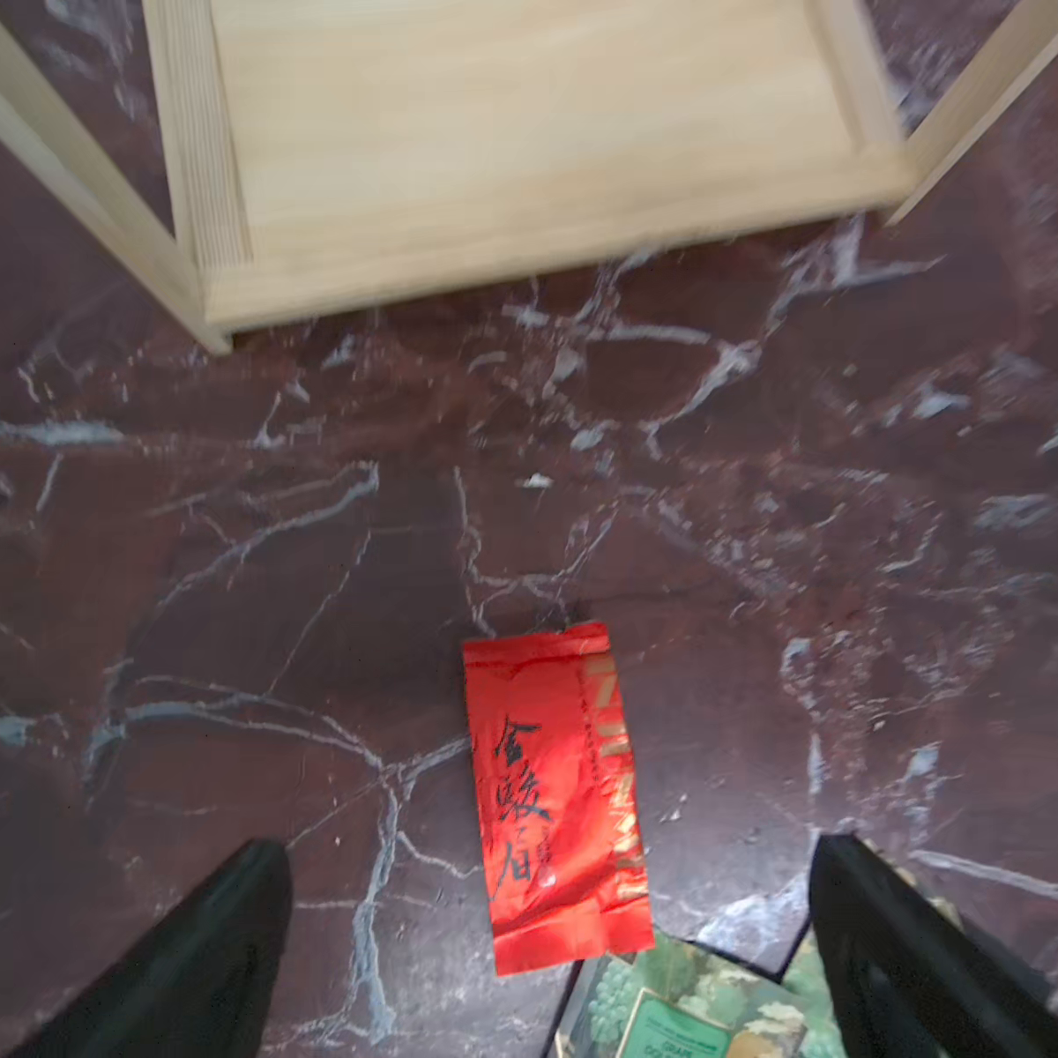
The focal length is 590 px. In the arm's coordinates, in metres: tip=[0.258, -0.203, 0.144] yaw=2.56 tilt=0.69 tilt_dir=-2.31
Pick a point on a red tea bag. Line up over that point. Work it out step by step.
Red tea bag: at (552, 743)
Where the gripper would land: (506, 754)
Offset right in the image: about 0.016 m
Offset up in the image: about 0.003 m
Image right, in the arm's axes = (cos(yaw), sin(yaw)) = (cos(2.56), sin(2.56)) = (-0.836, 0.549)
Image up, in the arm's axes = (-sin(yaw), cos(yaw)) = (-0.549, -0.836)
Move = offset right * image right + offset up * image up = 0.016 * (-0.836, 0.549) + 0.003 * (-0.549, -0.836) = (-0.015, 0.006) m
Target = tip + move = (0.258, -0.203) + (-0.015, 0.006) = (0.243, -0.197) m
Length of the move = sqrt((-0.015)^2 + 0.006^2) = 0.016 m
Lined up before the move (within 0.02 m)? 0.016 < 0.02, so yes
